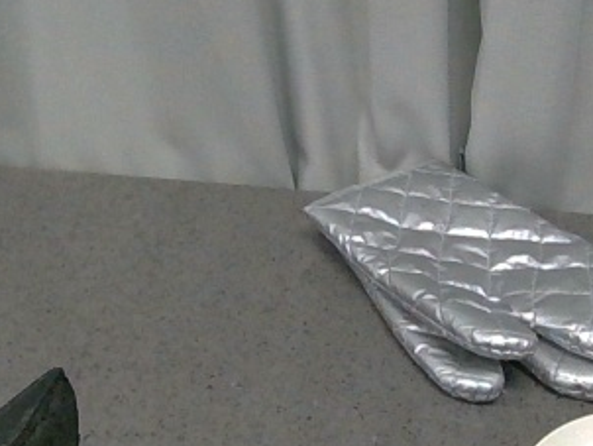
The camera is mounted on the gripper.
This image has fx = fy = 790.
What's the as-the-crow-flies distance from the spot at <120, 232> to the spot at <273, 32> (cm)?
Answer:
21.1 cm
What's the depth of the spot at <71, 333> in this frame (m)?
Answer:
0.551 m
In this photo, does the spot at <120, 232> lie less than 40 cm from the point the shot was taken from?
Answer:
no
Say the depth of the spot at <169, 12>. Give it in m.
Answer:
0.657 m
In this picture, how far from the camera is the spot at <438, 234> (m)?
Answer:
0.600 m
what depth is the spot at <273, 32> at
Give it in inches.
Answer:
26.0 in
